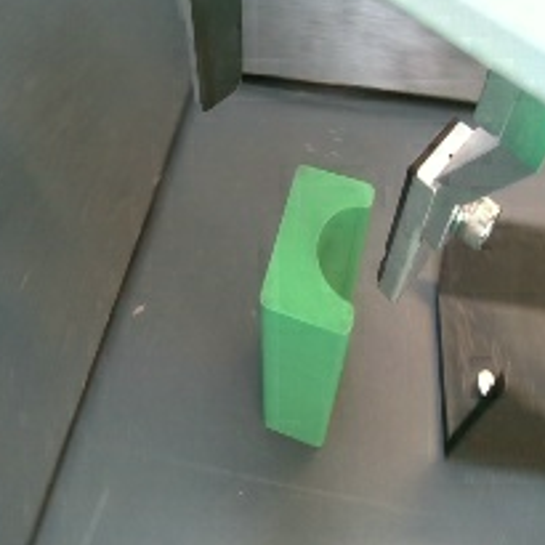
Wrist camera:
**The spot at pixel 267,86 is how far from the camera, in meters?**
0.370m

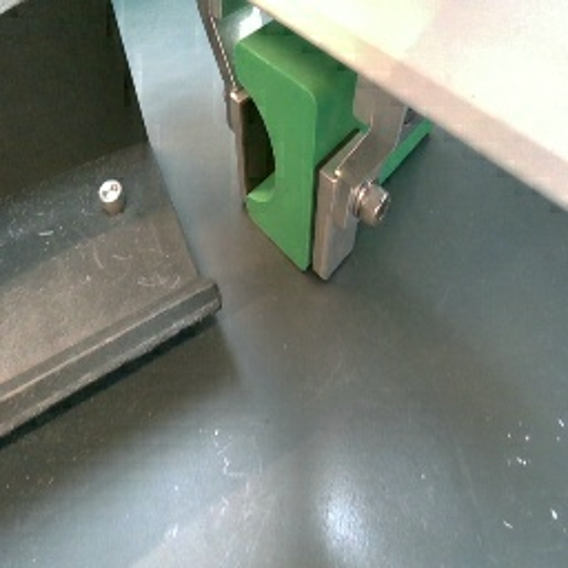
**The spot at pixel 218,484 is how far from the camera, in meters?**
0.108m

